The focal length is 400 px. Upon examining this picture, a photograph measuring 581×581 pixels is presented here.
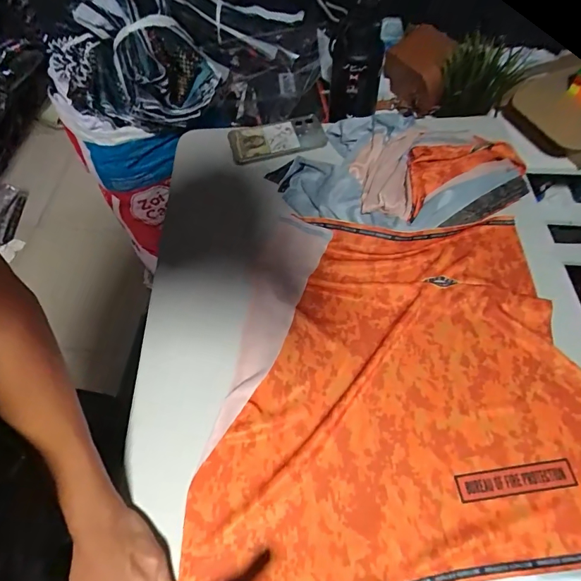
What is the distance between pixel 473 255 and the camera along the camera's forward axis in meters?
0.59

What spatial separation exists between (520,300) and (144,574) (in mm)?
539

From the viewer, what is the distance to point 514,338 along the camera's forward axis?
0.52 meters

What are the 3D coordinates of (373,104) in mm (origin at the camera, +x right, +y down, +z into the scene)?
(163, -365, 789)

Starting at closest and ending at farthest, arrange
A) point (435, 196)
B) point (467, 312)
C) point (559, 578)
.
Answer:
point (559, 578)
point (467, 312)
point (435, 196)

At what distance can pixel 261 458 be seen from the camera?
1.544ft

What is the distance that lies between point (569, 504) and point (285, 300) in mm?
400

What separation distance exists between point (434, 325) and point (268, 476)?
28.7 cm

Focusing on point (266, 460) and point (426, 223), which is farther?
point (426, 223)

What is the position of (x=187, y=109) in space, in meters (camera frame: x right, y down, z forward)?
(-0.205, -0.362, 0.804)

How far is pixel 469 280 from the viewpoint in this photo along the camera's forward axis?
1.871ft

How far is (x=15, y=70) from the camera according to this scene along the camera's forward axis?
5.390 feet

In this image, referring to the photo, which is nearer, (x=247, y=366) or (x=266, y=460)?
(x=266, y=460)

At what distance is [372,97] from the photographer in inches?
30.26

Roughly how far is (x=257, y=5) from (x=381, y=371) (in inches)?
28.25

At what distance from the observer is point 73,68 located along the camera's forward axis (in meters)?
0.82

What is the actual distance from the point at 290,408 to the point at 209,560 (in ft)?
0.58

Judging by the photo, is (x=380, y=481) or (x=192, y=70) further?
(x=192, y=70)

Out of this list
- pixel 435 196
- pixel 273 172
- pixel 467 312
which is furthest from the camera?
pixel 273 172

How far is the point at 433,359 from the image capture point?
519mm

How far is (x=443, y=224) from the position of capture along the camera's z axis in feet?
1.89

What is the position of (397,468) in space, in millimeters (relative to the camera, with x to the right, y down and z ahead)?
(122, 204, 461)

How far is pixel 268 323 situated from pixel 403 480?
0.841 feet
